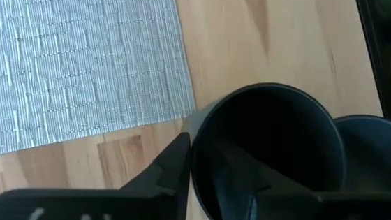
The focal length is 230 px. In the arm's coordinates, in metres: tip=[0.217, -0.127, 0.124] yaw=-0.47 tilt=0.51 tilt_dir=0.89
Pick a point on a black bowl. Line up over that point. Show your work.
Black bowl: pixel (377, 152)
Spot straight below the gripper: (180, 143)
Gap right in the picture: about 0.184 m
Gap up in the picture: about -0.010 m
Picture right, in the arm's axes = (cos(yaw), sin(yaw)) = (cos(-0.47), sin(-0.47)) = (0.892, -0.453)
Picture up, in the arm's axes = (-sin(yaw), cos(yaw)) = (0.453, 0.892)
Move = gap right * picture right + gap up * picture up = 0.184 * (0.892, -0.453) + (-0.010) * (0.453, 0.892) = (0.160, -0.092) m
New position = tip + move = (0.217, -0.127) + (0.160, -0.092) = (0.377, -0.219) m
Length of the move = sqrt(0.160^2 + (-0.092)^2) = 0.185 m
Lined up before moving (within 0.02 m)? 0.185 >= 0.02, so no
